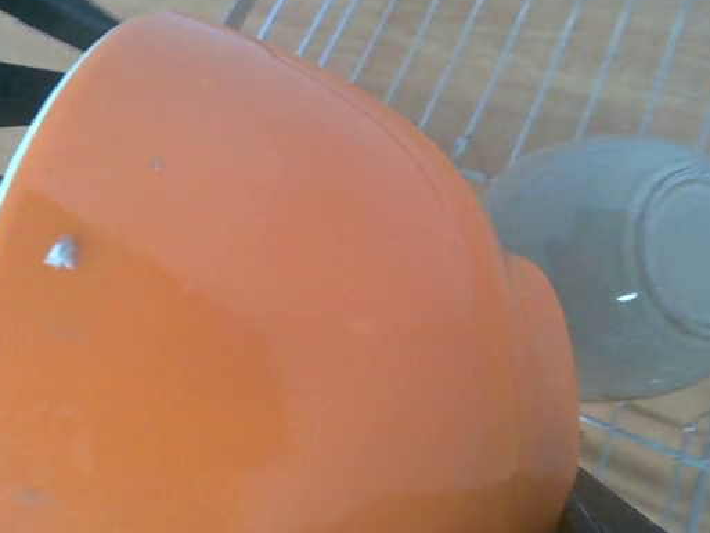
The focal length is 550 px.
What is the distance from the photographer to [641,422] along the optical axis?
285 millimetres

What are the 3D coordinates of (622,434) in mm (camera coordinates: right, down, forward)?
(134, 84, 282)

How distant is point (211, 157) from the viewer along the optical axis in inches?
2.52

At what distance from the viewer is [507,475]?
6.6cm

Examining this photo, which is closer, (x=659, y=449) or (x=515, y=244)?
(x=515, y=244)

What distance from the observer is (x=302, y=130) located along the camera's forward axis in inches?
2.76

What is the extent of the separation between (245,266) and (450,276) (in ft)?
0.09

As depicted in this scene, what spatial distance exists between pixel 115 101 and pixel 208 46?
1.7 centimetres

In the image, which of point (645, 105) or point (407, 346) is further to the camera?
point (645, 105)

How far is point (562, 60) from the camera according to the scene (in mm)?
369

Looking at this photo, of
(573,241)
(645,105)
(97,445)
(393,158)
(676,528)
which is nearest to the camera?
(97,445)

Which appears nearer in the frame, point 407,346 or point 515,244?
point 407,346

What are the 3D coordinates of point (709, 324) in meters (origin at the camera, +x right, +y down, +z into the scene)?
(0.117, 0.019, 0.187)

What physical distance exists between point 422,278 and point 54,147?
46mm

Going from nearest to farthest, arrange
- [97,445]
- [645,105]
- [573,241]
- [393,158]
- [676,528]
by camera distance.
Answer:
[97,445] → [393,158] → [573,241] → [676,528] → [645,105]

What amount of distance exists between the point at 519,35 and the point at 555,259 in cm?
24.7

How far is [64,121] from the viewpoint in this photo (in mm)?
61

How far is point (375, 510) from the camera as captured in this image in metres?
0.06

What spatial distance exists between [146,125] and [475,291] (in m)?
0.05

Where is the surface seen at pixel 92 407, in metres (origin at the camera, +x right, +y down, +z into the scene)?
(-0.026, 0.014, 0.052)

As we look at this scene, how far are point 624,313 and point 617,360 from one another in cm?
2.0

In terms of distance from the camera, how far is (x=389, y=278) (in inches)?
2.60

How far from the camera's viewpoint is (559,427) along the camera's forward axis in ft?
0.25
